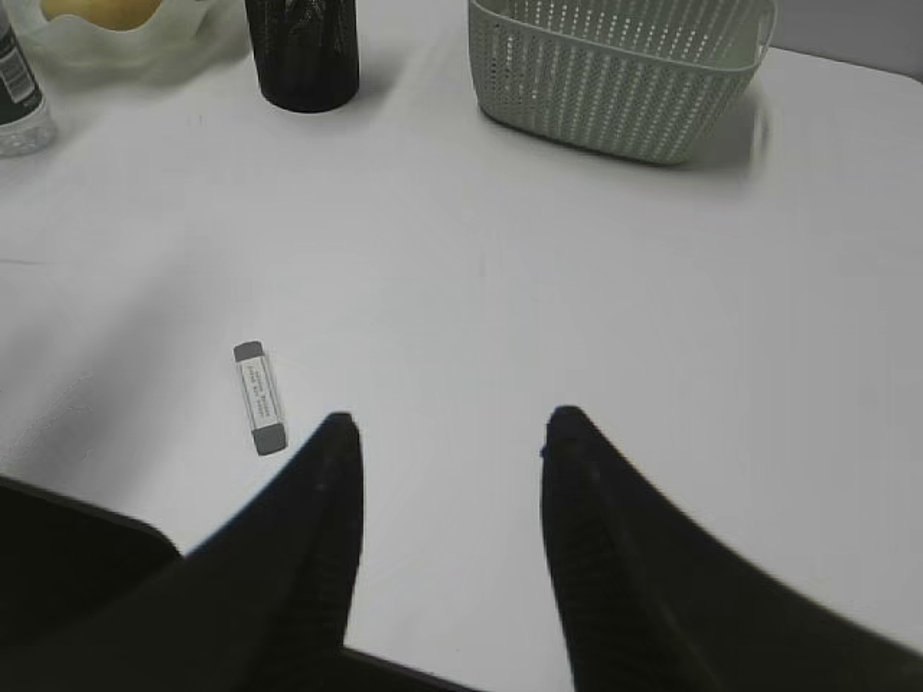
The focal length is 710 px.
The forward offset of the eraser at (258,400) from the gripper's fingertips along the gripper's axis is 21.9 centimetres.
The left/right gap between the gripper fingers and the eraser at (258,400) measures 9.9 centimetres to the left.
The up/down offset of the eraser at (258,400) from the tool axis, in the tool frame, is 11.6 centimetres down.
